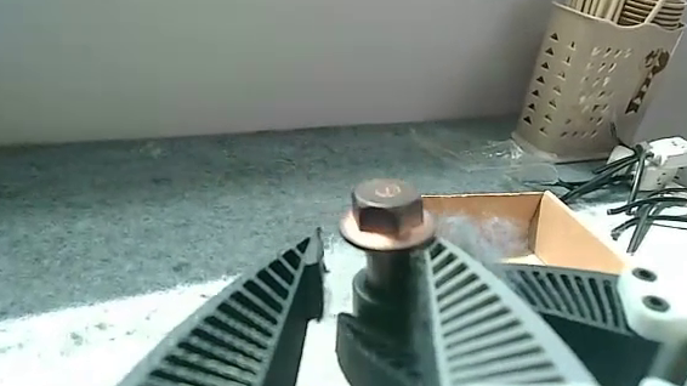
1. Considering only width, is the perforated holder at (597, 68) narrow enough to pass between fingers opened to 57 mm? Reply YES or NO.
NO
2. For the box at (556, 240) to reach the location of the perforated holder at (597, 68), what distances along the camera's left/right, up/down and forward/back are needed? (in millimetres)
right by 96 mm; up by 154 mm; forward by 147 mm
